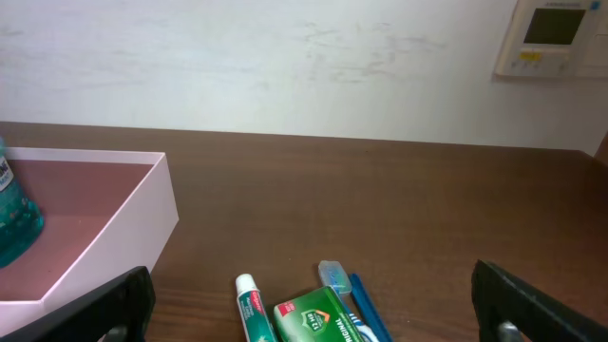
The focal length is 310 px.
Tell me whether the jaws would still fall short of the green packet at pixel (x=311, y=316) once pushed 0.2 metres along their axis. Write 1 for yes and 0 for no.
0

